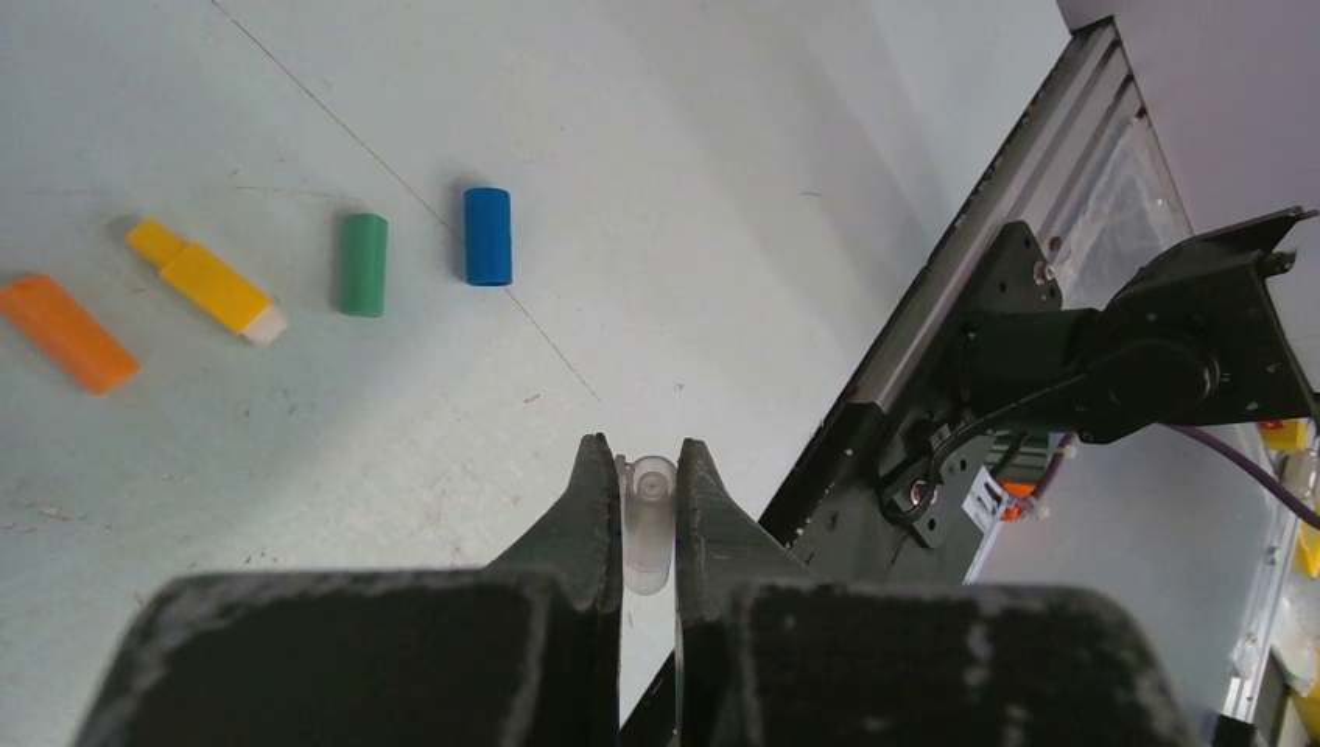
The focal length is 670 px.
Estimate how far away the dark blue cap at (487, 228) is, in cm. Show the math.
Physical span ≈ 3.2 cm
Endpoints: (487, 187), (487, 285)
Span in the image = 285 − 187 = 98 px
Depth = focal length × physical span ÷ span in the image = 670 × 3.2 ÷ 98 = 21.9 cm
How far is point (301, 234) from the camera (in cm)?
19.9
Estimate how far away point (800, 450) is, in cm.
31.1
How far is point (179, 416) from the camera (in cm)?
18.2
